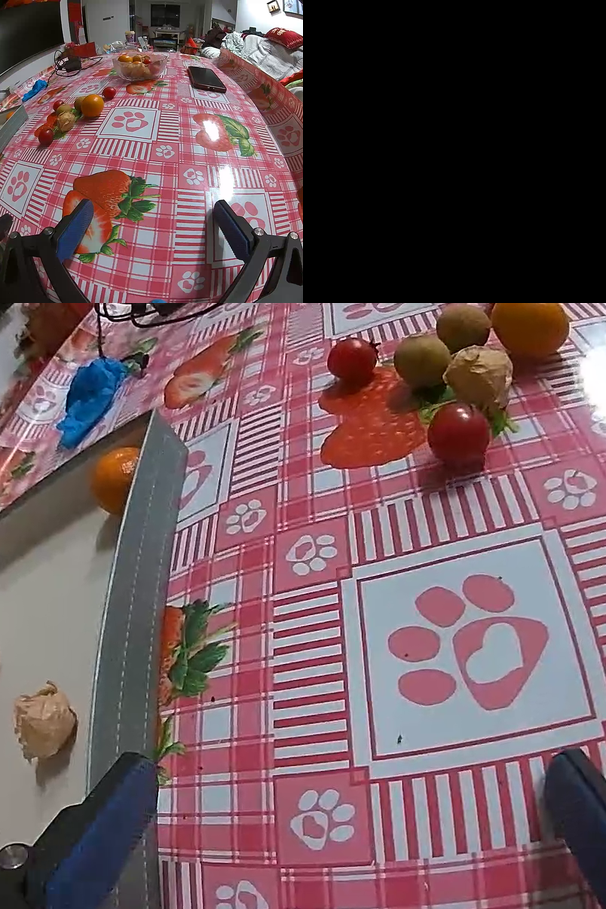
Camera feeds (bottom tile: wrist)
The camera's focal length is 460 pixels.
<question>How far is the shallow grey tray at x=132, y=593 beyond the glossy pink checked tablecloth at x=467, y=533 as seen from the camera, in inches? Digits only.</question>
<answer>1.0</answer>
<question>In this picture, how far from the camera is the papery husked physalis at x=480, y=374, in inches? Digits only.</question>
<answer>5.9</answer>
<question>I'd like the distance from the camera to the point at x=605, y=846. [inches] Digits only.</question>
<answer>2.6</answer>
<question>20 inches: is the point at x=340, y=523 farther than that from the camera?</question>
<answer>no</answer>
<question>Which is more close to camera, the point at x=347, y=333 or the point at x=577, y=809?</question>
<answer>point at x=577, y=809</answer>
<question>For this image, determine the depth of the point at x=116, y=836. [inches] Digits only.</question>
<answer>3.3</answer>
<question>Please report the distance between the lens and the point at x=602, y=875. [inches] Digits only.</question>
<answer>2.5</answer>
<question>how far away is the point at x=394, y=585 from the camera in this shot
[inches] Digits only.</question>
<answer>5.9</answer>
